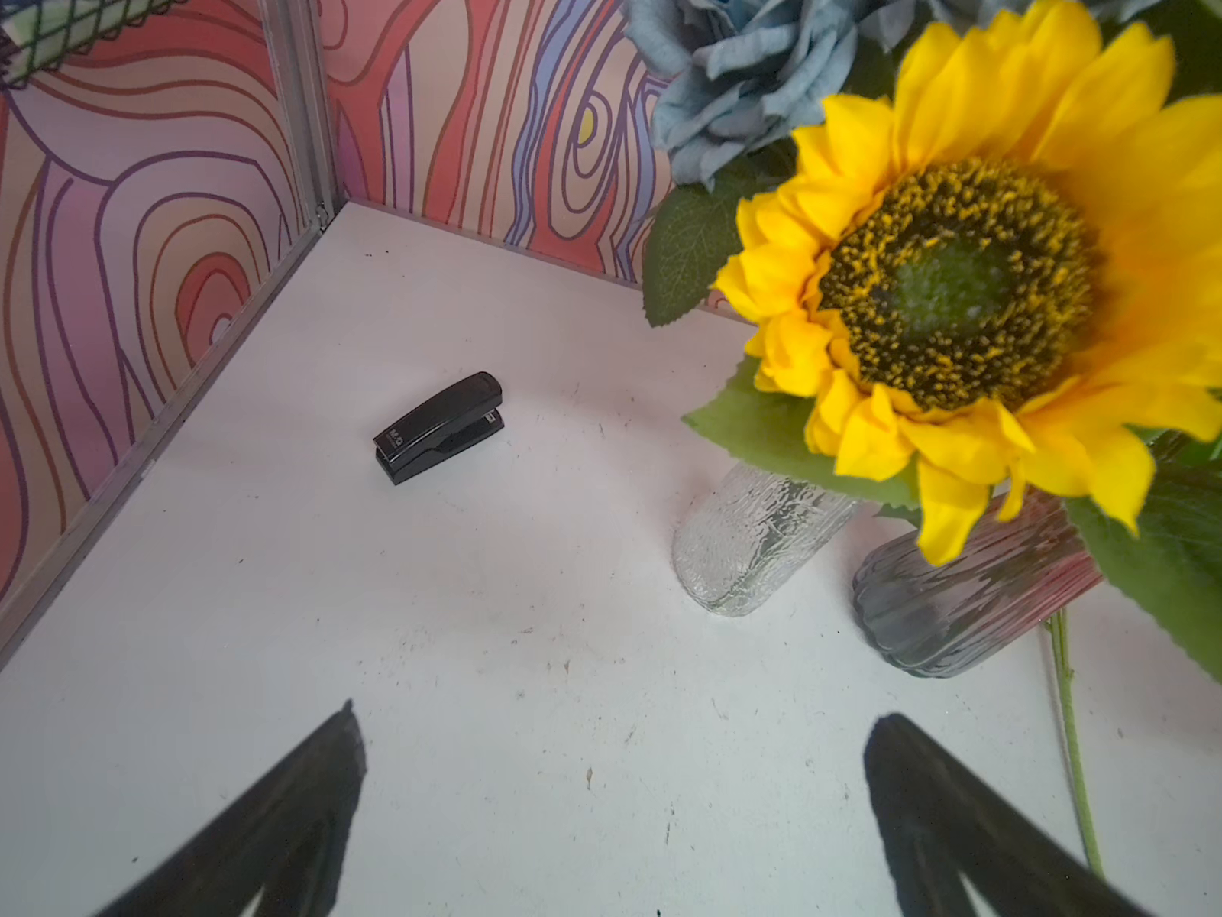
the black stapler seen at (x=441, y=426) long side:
10.2 cm
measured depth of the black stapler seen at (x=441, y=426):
38.4 cm
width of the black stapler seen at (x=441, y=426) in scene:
4.7 cm
